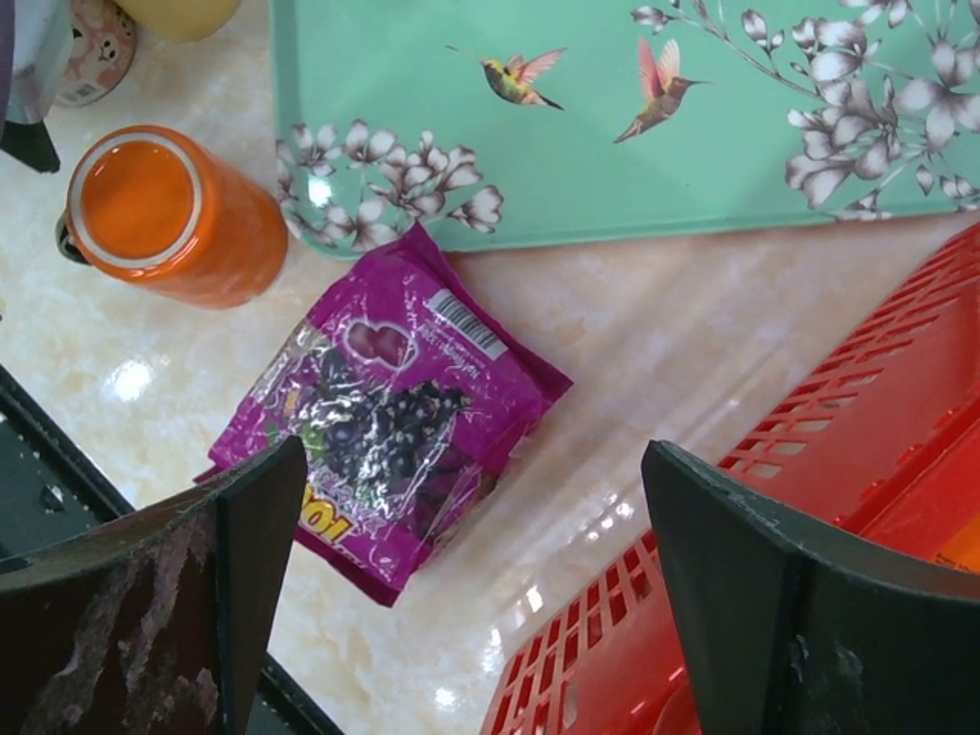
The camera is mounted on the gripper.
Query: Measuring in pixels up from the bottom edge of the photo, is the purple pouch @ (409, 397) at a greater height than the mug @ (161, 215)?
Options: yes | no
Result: no
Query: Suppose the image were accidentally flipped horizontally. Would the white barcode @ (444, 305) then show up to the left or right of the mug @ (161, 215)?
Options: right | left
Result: left
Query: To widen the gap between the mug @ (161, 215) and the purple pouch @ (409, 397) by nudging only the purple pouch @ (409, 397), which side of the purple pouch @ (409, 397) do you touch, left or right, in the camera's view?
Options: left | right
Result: left
